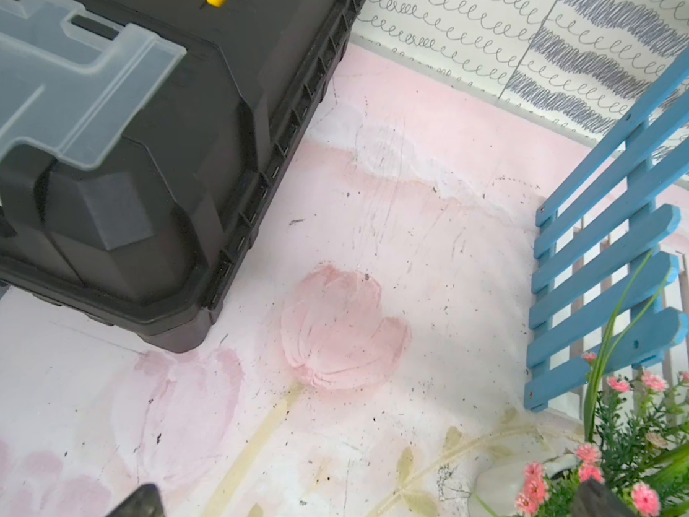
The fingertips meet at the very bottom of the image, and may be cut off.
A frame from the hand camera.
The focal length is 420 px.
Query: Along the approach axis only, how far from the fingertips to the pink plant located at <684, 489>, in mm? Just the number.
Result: 74
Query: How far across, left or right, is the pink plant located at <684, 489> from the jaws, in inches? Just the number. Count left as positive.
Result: -6.1
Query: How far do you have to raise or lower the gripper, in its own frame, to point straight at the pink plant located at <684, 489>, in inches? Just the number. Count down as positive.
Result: 3.7
